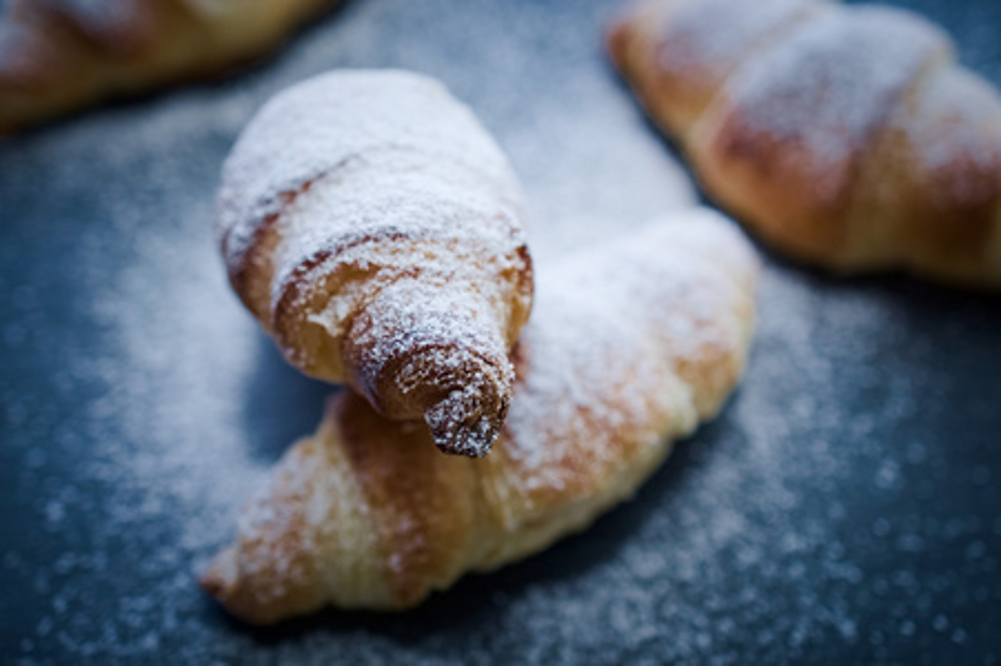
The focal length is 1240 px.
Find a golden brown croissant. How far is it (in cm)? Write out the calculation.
Location: (549, 451)
Edges: (234, 611), (753, 278)
Apparent size = sqrt((753 - 234)^2 + (611 - 278)^2) = 617 px
Actual size: about 12.0 cm
Depth = focal length * actual size / apparent size = 1240 * 12.0 / 617 = 24.1 cm
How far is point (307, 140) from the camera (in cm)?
24.0
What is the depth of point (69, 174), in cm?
31.5
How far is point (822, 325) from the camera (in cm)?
29.0
